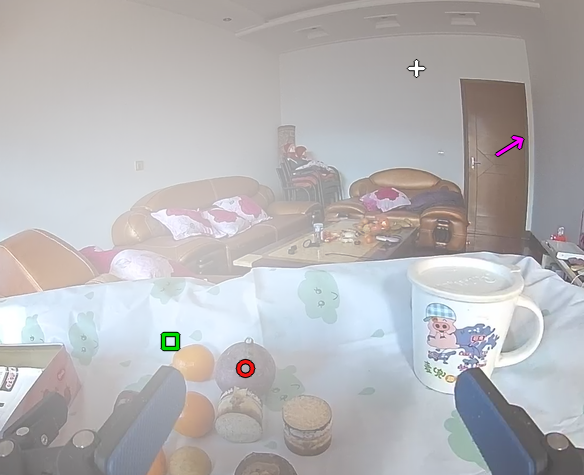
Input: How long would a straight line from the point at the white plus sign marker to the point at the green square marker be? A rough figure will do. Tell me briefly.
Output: Roughly 453 centimeters.
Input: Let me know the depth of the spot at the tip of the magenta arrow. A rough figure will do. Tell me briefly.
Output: Somewhere near 332 centimeters.
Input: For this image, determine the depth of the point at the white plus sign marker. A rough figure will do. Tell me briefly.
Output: It's about 374 centimeters away.
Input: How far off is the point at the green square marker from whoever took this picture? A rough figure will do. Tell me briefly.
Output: Maybe 32 centimeters.
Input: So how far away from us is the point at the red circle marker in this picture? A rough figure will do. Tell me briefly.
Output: The depth is 24 centimeters.
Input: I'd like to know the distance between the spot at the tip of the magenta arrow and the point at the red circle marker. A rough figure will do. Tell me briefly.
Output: I get 450 centimeters.
